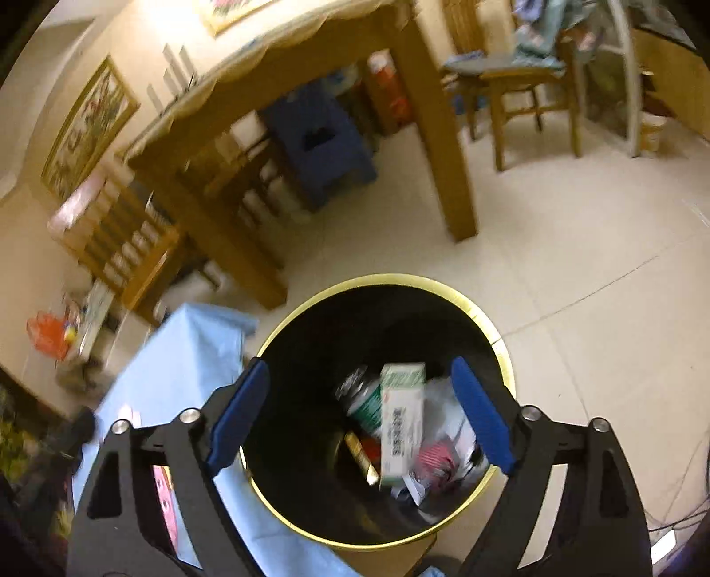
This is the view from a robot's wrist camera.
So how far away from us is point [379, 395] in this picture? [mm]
304 mm.
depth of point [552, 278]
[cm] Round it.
61 cm.
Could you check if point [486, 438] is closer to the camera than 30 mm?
No.
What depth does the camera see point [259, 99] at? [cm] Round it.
47 cm.
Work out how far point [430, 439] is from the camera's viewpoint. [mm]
266 mm.
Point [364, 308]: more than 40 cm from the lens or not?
No.
